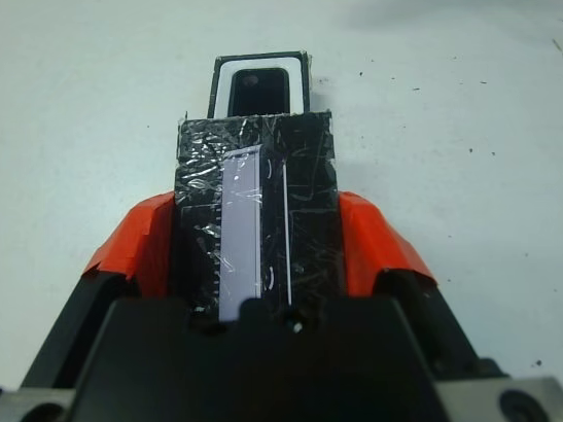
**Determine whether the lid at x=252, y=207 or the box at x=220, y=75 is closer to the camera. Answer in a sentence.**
Between the lid at x=252, y=207 and the box at x=220, y=75, the one closer to the camera is the lid.

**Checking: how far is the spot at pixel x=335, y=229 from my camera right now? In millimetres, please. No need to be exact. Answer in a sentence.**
The range from the camera to the spot at pixel x=335, y=229 is 108 mm.

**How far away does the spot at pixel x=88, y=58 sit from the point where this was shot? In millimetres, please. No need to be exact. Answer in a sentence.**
The photo places the spot at pixel x=88, y=58 at a depth of 248 mm.

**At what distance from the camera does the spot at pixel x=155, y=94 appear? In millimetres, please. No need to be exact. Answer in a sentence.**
The distance from the camera to the spot at pixel x=155, y=94 is 215 mm.

